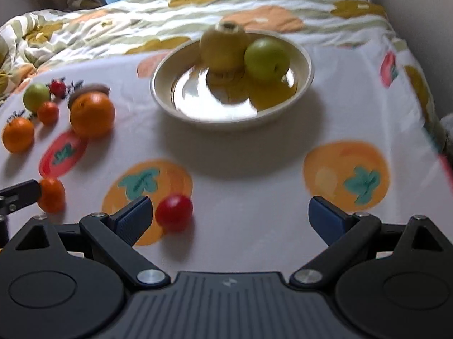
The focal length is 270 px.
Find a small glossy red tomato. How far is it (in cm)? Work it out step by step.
Location: (174, 212)
Edge pixels: (173, 193), (173, 233)
Size in pixels = 233 − 193 = 40 px
True size ≈ 3.4 cm
Distance = focal length × true size ÷ size in pixels = 270 × 3.4 ÷ 40 = 22.9 cm
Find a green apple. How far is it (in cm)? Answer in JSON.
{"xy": [266, 59], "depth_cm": 30.0}
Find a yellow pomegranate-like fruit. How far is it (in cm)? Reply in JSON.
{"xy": [224, 47], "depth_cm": 32.3}
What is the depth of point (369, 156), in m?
0.244
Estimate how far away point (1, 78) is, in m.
0.821
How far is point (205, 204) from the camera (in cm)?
23.6
